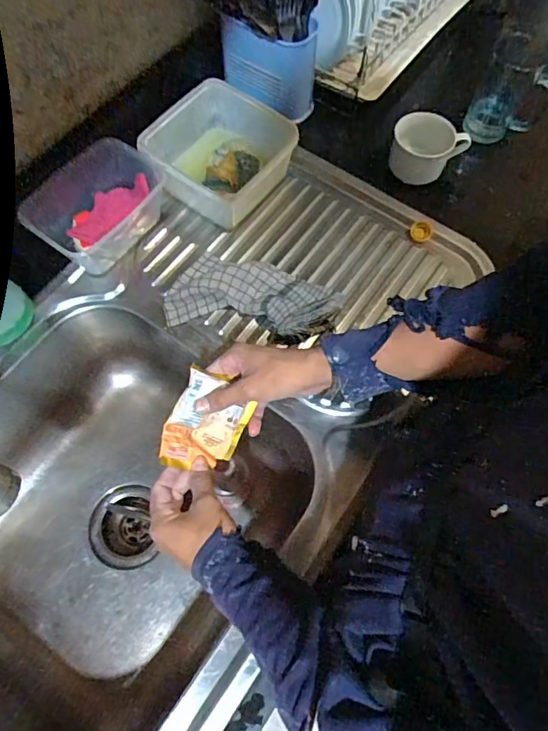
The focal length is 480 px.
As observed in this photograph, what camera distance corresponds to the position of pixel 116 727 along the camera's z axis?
590 millimetres

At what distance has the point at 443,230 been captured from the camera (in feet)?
2.25

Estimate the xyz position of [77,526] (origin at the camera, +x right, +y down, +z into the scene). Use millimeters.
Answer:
(-298, 244, 729)

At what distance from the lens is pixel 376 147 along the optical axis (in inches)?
35.80

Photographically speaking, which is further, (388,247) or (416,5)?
(416,5)

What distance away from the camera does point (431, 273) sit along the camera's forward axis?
664 millimetres

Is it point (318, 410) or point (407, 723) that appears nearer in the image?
point (407, 723)

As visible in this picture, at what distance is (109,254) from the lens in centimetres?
66.9

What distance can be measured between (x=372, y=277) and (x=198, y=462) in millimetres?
339

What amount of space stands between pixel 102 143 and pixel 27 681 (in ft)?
2.27

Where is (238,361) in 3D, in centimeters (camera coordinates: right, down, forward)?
(-3.7, -0.4, 50.8)

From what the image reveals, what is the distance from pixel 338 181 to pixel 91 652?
755 mm

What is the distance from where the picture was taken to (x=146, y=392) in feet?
2.58

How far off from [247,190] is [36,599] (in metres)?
0.64

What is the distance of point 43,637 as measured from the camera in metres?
0.66

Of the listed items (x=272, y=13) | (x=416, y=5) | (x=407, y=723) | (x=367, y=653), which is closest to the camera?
(x=407, y=723)

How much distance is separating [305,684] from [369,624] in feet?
0.20

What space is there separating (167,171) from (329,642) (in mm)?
567

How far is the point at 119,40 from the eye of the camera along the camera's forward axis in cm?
63.3

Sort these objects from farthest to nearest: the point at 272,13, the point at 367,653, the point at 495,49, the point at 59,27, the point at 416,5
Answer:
the point at 495,49 → the point at 416,5 → the point at 272,13 → the point at 59,27 → the point at 367,653

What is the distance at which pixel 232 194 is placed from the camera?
0.64 m

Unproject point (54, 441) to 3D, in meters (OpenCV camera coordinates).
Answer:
(-0.349, 0.120, 0.764)
